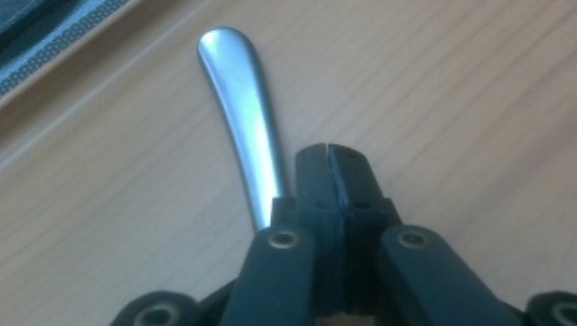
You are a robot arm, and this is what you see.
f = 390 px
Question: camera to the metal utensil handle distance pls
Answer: The camera is 12 cm from the metal utensil handle.

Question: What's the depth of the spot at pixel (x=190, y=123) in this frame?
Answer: Looks like 12 cm.

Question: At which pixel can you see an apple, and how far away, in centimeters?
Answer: I don't see the apple anywhere in the frame.

